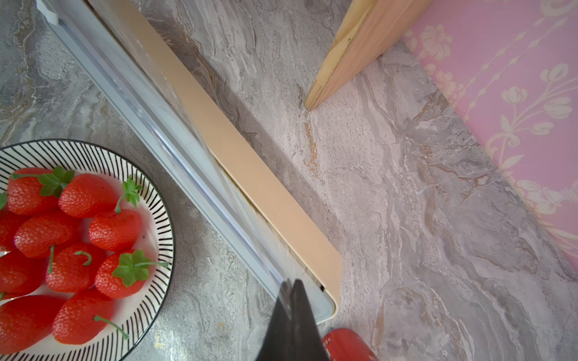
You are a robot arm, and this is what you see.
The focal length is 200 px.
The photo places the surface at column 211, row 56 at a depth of 26.5 cm.
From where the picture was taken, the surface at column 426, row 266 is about 28.1 cm away.
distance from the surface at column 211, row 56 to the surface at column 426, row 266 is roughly 39.4 cm
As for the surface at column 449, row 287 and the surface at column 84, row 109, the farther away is the surface at column 449, row 287.
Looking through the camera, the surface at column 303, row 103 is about 27.8 cm away.
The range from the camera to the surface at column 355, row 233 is 26.9 cm.
